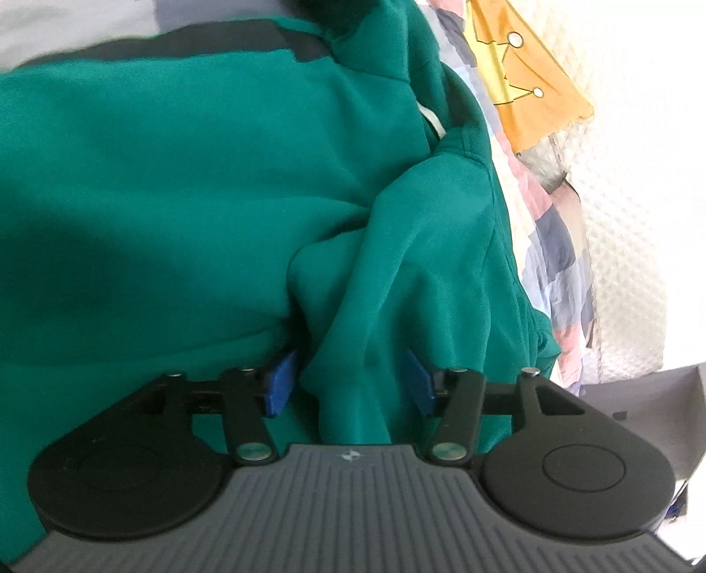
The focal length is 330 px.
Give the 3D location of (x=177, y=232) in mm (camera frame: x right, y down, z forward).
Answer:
(-63, -16, 105)

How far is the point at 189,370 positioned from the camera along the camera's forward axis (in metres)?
0.117

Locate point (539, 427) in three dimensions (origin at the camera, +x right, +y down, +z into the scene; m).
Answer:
(0.043, 0.035, 0.062)

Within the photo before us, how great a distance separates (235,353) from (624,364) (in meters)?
1.700

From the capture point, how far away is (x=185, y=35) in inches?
4.79

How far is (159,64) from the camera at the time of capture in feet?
0.332

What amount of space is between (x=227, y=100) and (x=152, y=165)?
5.2 cm

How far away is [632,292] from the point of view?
0.976m

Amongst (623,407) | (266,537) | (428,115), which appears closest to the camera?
(266,537)

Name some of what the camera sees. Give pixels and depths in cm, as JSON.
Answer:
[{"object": "orange cloth", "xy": [530, 75], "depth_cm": 70.3}, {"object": "green sweatshirt", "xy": [177, 199], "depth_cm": 11.0}, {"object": "patchwork bedcover", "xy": [556, 247], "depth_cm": 76.3}]

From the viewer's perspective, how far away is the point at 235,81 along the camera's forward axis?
0.442ft

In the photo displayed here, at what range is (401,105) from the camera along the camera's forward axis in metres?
0.235

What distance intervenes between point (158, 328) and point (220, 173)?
68 mm

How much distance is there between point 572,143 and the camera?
2.808 ft

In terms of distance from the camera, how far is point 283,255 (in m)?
0.143

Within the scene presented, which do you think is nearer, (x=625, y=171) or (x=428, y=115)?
(x=428, y=115)

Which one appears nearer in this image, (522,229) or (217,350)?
(217,350)

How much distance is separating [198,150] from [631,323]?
1563 mm
